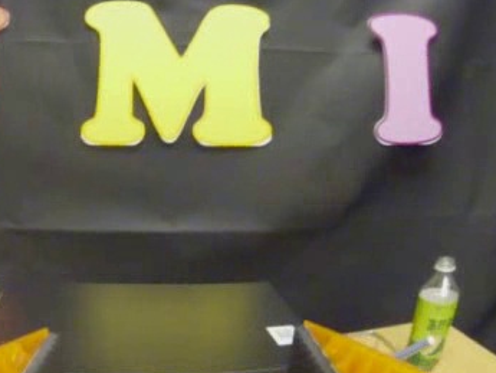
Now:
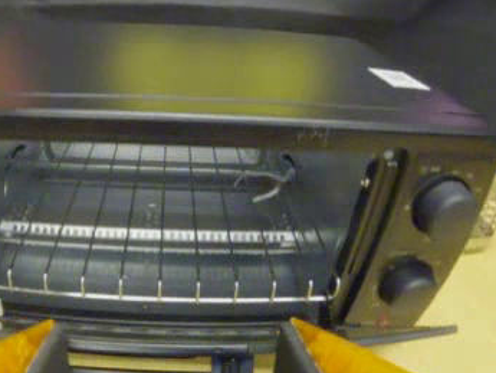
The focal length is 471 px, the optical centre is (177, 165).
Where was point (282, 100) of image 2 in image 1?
[202, 372]
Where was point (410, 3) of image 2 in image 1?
[332, 208]
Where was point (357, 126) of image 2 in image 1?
out of view
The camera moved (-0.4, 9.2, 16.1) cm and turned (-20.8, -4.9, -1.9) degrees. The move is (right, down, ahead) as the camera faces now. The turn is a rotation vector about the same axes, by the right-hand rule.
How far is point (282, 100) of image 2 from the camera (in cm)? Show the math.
Match in image 1: (202, 372)
Lens distortion: too large to triangulate
Estimated depth ≈ 22.2 cm
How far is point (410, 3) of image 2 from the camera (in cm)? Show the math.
Match in image 1: (332, 208)
Lens distortion: too large to triangulate
Estimated depth ≈ 62.8 cm
